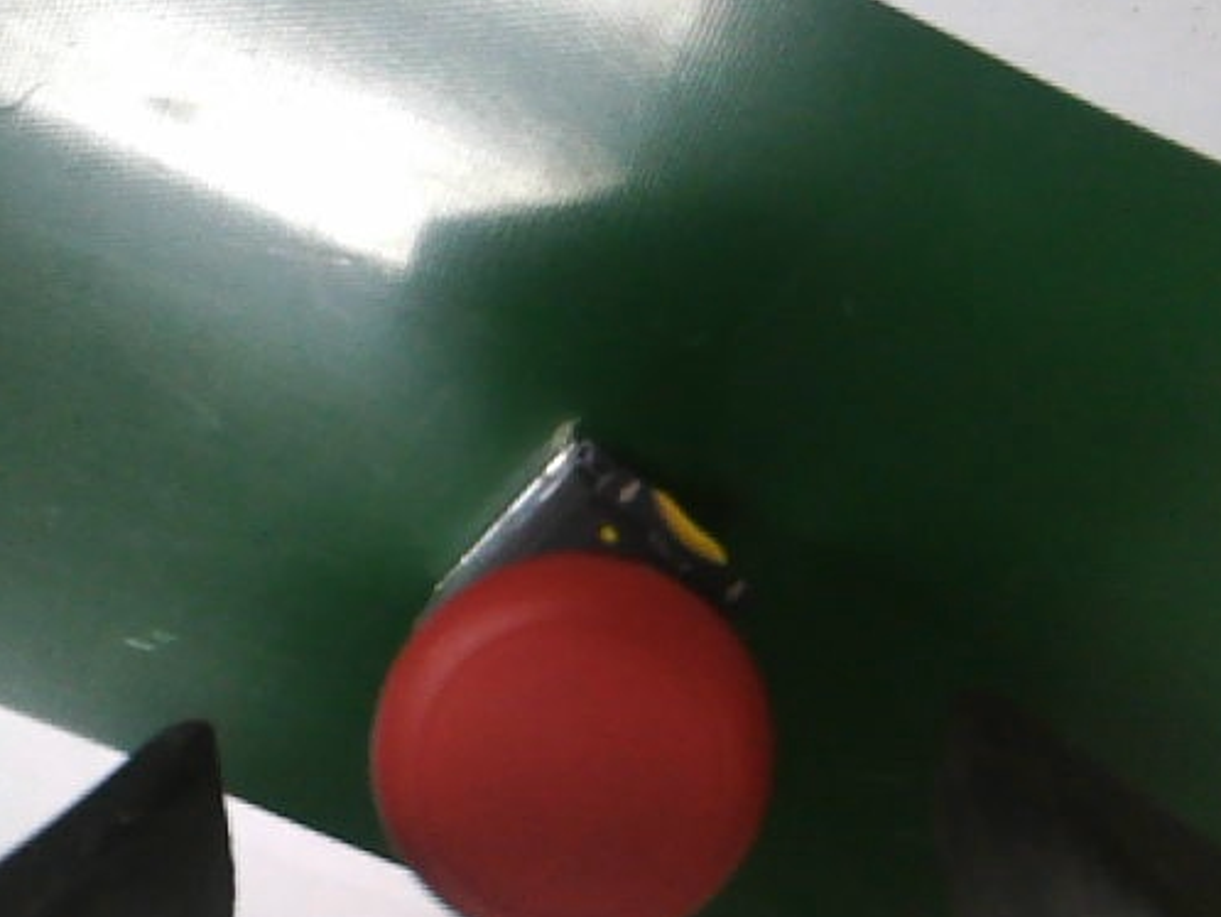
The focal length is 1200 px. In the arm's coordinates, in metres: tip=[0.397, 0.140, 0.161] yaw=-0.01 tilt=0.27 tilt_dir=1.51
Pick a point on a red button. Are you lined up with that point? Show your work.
Red button: pixel (572, 729)
Going straight down, the gripper lands at: (603, 805)
Offset right in the picture ≈ -0.002 m
Offset up in the picture ≈ 0.008 m
Picture right, in the arm's axes = (cos(yaw), sin(yaw)) = (cos(-0.01), sin(-0.01)) = (1.000, -0.010)
Picture up, in the arm's axes = (-sin(yaw), cos(yaw)) = (0.010, 1.000)
Move = offset right × picture right + offset up × picture up = -0.002 × (1.000, -0.010) + 0.008 × (0.010, 1.000) = (-0.002, 0.008) m
New position = tip + move = (0.397, 0.140) + (-0.002, 0.008) = (0.395, 0.148) m
Length of the move = √((-0.002)² + 0.008²) = 0.008 m
Lined up (within 0.02 m)? 0.008 < 0.02, so yes
